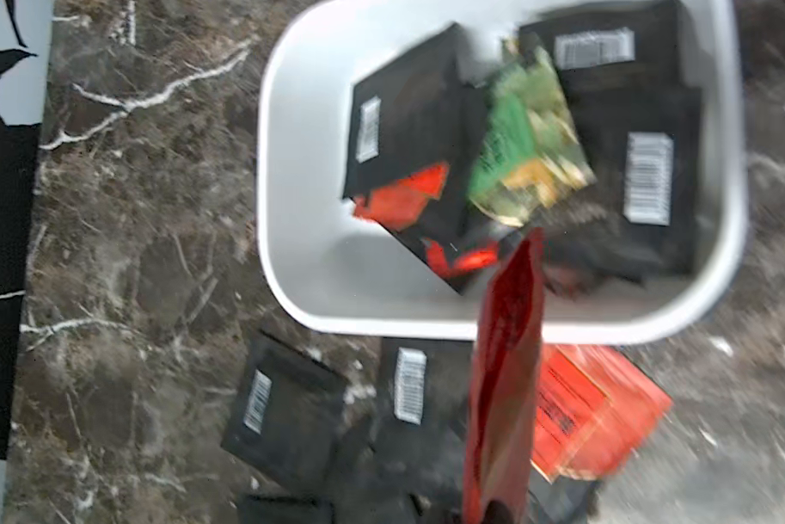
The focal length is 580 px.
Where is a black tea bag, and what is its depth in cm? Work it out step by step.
Position in the image: (291, 391)
Edge pixels: (268, 476), (302, 356)
Apparent span = sqrt((302 - 268)**2 + (476 - 356)**2) = 125 px
Physical span ~ 7.8 cm
Distance = focal length * physical span / apparent span = 580 * 7.8 / 125 = 36.2 cm
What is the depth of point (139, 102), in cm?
49.0
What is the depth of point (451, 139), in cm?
29.9
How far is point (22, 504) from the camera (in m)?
0.522
